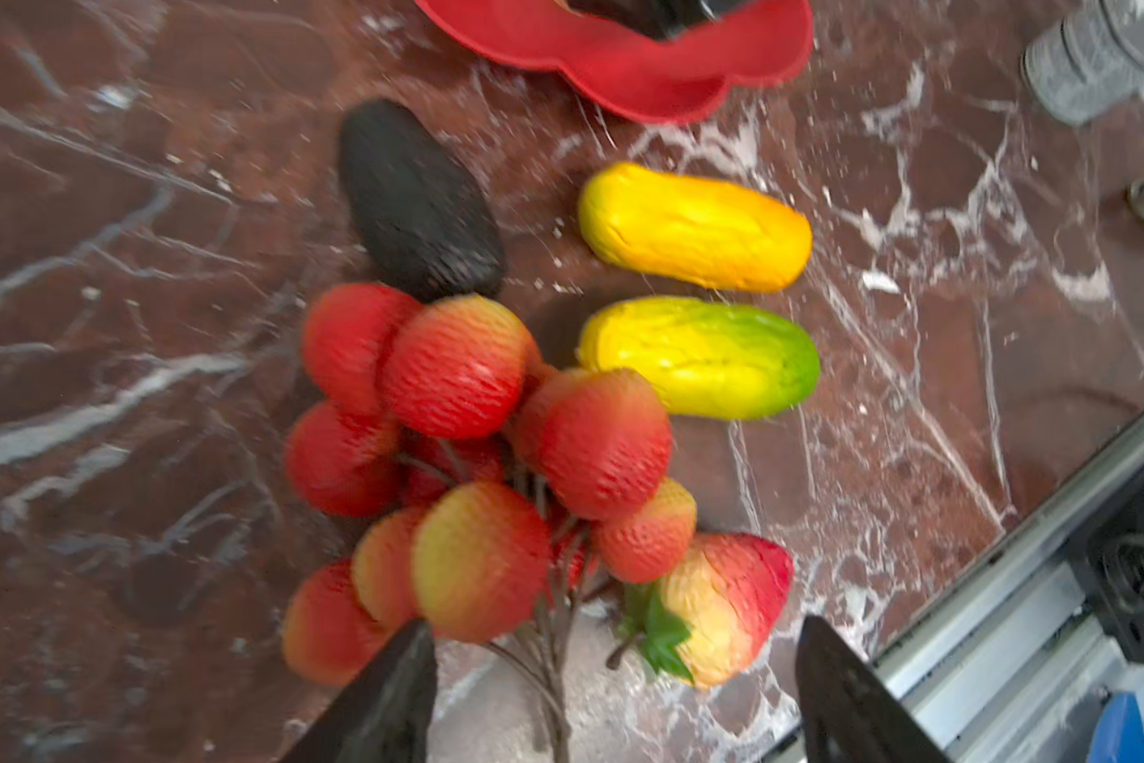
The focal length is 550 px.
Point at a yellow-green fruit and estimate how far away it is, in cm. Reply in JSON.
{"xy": [699, 359], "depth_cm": 22.5}
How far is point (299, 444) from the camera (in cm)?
17.7
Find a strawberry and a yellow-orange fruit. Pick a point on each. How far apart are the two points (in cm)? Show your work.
Strawberry: at (728, 606), depth ~ 19.8 cm
Yellow-orange fruit: at (695, 225), depth ~ 25.3 cm
Gap in the image plane ~ 14.0 cm
Depth gap = 25.3 - 19.8 = 5.5 cm
Straight-line distance = sqrt(gap in the image plane**2 + depth gap**2) = sqrt(14.0**2 + 5.5**2) = 15.0 cm
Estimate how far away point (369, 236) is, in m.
0.208
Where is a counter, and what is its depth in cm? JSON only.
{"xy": [52, 278], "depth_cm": 19.9}
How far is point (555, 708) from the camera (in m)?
0.193
